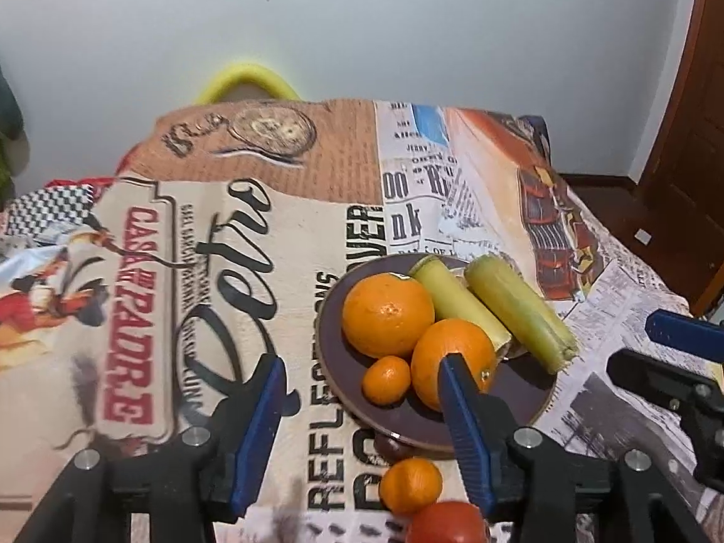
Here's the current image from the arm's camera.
<question>If the tomato at x=447, y=538 gets picked up only if it is not farther from the camera than the mandarin at x=386, y=380, does the tomato at x=447, y=538 get picked up?</question>
<answer>yes</answer>
<question>Which side of the plate at x=536, y=403 would you tap to send it toward the middle of the picture, left or right?</question>
<answer>right</answer>
<question>To bring the camera into contact with one of the tomato at x=447, y=538 or the mandarin at x=386, y=380, which needs less travel?</question>
<answer>the tomato</answer>
